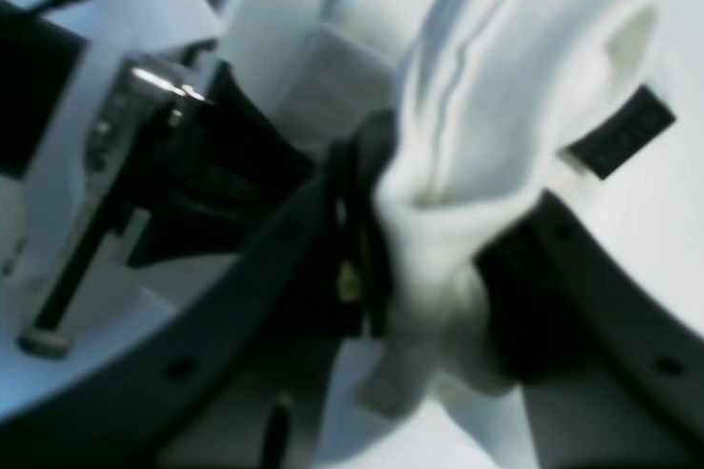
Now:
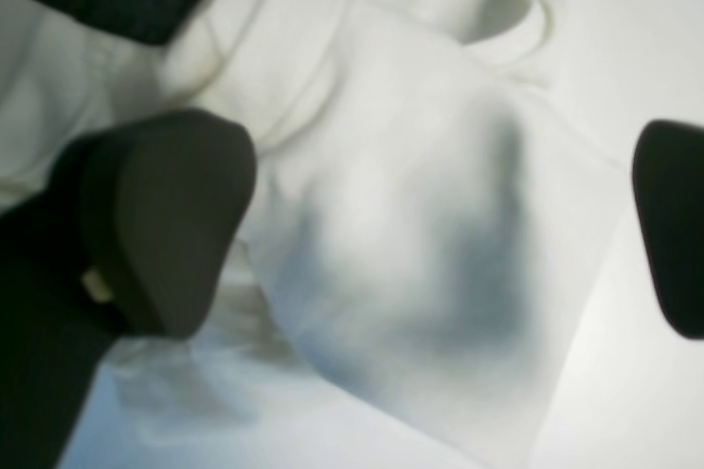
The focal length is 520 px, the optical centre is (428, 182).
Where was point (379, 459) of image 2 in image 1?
out of view
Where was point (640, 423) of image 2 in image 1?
out of view
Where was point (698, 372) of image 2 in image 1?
out of view
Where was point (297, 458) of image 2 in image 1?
out of view
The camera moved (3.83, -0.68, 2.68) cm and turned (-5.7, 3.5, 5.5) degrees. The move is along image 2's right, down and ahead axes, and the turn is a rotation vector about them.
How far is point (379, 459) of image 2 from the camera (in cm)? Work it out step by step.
Match in image 1: out of view, so can't triangulate
Estimated depth ≈ 23.3 cm
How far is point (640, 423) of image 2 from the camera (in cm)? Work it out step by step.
Match in image 1: out of view, so can't triangulate
Estimated depth ≈ 23.3 cm
